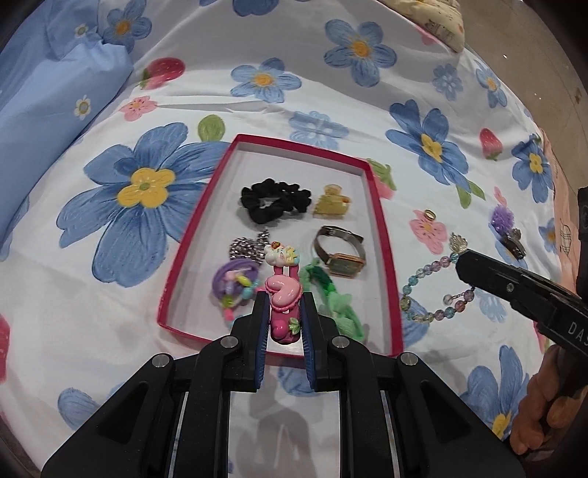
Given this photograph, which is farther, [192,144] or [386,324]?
[192,144]

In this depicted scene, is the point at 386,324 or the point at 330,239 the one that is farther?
the point at 330,239

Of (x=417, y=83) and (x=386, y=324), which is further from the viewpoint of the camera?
(x=417, y=83)

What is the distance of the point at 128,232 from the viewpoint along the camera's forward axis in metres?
0.217

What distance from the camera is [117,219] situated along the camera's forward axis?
220mm

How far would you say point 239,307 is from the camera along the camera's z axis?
194mm

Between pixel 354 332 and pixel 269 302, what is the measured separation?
0.105 metres

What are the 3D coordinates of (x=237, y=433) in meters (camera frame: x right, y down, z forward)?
(-0.033, 0.139, 0.118)

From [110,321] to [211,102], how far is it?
39.7 centimetres

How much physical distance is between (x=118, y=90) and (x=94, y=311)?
1.618ft

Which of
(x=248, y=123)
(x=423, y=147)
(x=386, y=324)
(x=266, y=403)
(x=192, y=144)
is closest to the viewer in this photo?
(x=266, y=403)

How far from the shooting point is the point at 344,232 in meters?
0.259

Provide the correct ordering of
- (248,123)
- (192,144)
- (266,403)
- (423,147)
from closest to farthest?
(266,403)
(192,144)
(248,123)
(423,147)

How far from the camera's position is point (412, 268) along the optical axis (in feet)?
0.819

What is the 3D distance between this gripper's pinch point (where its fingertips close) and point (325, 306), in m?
0.083

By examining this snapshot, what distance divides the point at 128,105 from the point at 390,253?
0.531 metres

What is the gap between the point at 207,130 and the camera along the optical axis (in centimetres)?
33.4

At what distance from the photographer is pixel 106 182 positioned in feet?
0.797

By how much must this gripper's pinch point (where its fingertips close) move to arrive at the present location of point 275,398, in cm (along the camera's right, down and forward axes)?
(-0.6, 8.7, 1.4)

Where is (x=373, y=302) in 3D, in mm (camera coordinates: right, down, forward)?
(95, 64, 218)

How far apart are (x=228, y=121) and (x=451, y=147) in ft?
1.863

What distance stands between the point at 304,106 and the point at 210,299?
39.1 centimetres

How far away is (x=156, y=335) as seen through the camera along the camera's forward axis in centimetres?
16.4

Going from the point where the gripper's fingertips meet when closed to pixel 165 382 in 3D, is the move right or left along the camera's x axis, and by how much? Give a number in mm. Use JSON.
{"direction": "left", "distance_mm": 38}

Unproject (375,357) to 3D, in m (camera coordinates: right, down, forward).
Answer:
(0.034, 0.044, 0.072)

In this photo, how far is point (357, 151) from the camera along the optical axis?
0.376 meters

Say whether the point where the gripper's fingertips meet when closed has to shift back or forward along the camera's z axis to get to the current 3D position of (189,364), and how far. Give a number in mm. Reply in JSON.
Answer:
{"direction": "back", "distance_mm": 61}
